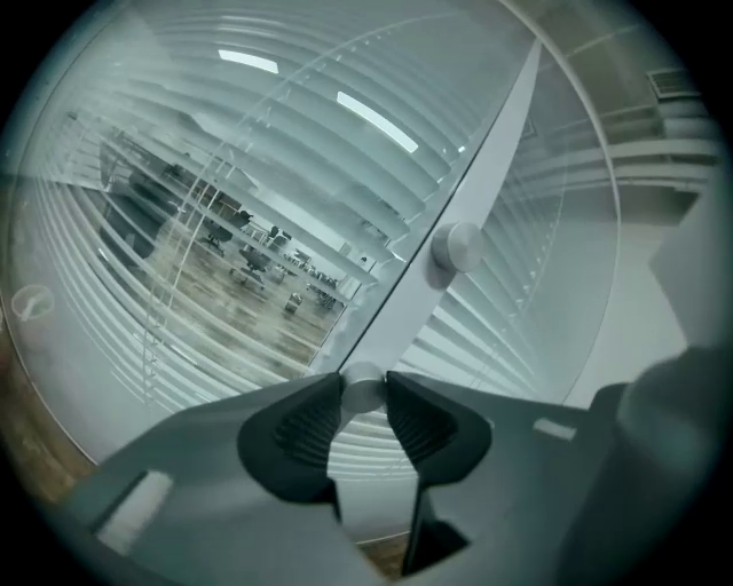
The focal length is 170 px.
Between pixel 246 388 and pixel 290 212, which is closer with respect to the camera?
pixel 290 212

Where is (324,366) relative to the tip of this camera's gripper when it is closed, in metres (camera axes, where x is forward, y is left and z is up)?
(0.018, 0.041, -0.006)

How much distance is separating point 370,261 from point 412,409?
94 mm

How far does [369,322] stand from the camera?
103 mm

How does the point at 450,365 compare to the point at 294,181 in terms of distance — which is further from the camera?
the point at 450,365

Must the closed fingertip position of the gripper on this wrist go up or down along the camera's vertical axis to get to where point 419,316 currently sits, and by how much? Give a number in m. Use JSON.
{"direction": "up", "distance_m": 0.038}

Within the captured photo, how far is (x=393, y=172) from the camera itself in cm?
10.7

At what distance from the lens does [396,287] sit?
0.10m

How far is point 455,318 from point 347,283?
10.8 cm

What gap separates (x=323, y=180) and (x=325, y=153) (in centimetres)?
1.9

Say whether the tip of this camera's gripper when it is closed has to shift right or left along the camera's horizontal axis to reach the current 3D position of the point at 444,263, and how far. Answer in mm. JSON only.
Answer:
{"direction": "right", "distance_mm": 36}

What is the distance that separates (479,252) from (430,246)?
2.9cm

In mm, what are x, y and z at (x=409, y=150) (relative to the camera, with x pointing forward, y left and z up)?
(105, -31, 105)

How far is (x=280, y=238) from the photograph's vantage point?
0.356ft

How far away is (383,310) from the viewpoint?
9.9 cm

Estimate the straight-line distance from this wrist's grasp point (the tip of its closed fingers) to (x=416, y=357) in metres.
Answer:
0.06

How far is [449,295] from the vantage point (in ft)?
0.48

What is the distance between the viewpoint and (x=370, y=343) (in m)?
0.10

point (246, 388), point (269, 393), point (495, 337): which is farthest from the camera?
point (495, 337)

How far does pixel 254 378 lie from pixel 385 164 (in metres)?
0.20

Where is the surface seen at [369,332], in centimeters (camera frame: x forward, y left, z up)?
(10.0, -0.2, -2.4)

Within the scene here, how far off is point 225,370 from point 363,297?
5.61 inches

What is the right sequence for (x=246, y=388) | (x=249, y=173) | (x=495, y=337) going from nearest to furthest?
(x=249, y=173), (x=246, y=388), (x=495, y=337)

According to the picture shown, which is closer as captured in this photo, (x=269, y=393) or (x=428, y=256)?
(x=269, y=393)

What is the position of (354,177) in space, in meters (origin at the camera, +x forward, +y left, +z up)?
(0.103, 0.008, 0.076)

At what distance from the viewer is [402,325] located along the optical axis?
10.3 cm

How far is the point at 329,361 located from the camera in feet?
0.42
